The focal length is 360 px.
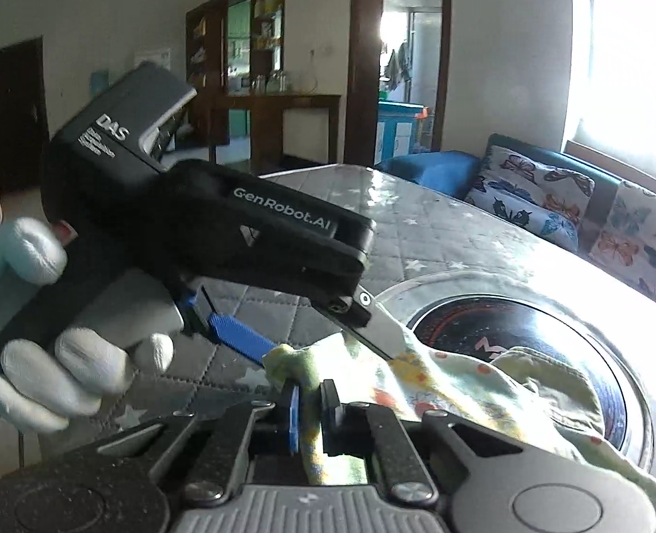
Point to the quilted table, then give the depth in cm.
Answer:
(452,229), 52.5 cm

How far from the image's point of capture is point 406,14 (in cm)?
351.9

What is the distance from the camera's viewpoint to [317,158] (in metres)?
3.068

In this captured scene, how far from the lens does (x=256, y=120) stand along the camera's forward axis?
9.748 ft

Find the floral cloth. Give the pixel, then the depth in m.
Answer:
(466, 392), 0.227 m

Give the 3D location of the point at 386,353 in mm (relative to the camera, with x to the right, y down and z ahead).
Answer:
(28, 40, 161)

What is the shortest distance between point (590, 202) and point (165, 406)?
6.276 feet

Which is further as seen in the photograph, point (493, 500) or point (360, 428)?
point (360, 428)

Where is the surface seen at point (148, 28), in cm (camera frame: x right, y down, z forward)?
(-243.5, -345.3, 370.8)

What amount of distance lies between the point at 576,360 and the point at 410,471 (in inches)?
12.67

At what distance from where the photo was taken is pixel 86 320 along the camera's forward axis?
120 mm

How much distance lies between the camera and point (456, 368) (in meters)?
0.243

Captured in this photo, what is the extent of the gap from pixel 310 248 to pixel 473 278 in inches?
13.03

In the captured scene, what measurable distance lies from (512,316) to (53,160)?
396 millimetres

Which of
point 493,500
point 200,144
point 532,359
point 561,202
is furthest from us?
point 200,144

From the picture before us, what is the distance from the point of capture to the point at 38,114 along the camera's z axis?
10.618ft

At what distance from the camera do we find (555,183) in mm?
1477

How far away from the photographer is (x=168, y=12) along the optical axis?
374.9cm

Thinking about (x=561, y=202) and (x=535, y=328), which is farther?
(x=561, y=202)
